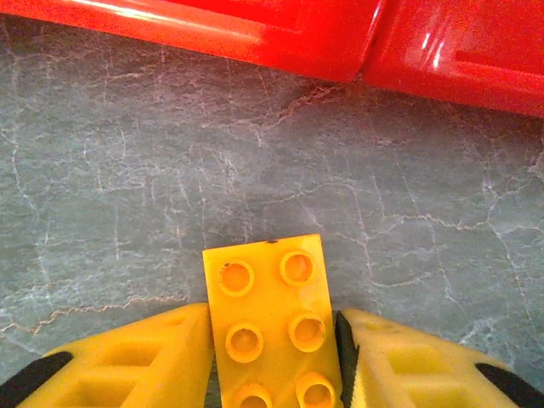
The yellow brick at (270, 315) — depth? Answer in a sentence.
The yellow brick at (270, 315) sits about 8.5 cm away.
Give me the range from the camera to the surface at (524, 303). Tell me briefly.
Close to 10.2 cm.
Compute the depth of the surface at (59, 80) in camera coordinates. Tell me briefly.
9.8 cm, roughly.
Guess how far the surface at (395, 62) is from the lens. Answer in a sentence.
It's 7.0 cm away.
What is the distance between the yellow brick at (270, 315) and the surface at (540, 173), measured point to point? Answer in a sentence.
I'd say 9.8 cm.
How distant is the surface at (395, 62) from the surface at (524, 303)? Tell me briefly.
About 8.6 cm, straight-line.
